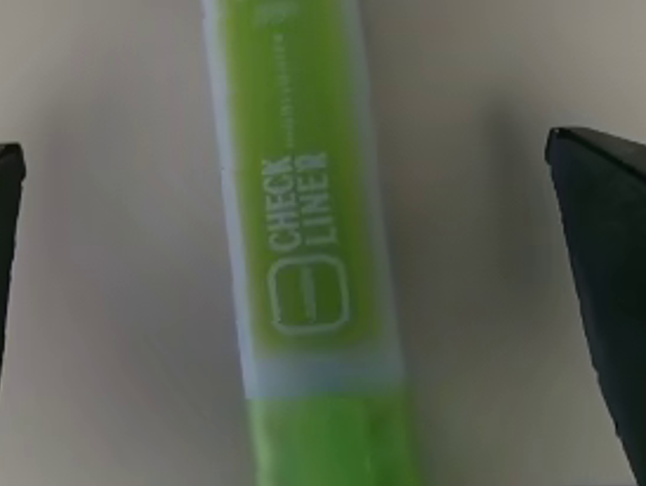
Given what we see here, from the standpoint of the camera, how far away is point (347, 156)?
14.4 cm

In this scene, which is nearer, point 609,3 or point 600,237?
point 600,237

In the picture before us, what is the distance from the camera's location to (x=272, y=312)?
146 mm

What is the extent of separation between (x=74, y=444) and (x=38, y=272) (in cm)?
3.1

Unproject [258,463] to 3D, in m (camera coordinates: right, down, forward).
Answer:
(-0.011, 0.035, 0.152)

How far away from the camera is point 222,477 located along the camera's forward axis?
0.539 ft

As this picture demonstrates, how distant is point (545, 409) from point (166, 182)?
0.073 metres

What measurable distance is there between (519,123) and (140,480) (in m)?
0.089

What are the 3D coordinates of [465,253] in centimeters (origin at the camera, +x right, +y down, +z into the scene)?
(2.3, 0.1, 15.8)

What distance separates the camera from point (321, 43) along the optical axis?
0.468 feet

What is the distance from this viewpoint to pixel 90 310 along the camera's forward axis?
6.47 inches

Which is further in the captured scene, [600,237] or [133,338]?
[133,338]

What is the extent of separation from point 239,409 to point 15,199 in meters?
0.063

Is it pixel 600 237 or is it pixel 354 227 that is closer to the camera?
pixel 600 237

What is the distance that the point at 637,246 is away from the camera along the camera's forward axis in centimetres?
10.2

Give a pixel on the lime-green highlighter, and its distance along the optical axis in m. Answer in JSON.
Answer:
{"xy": [305, 251], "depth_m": 0.144}

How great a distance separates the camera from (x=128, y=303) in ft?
0.537

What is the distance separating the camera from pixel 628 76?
15.4cm
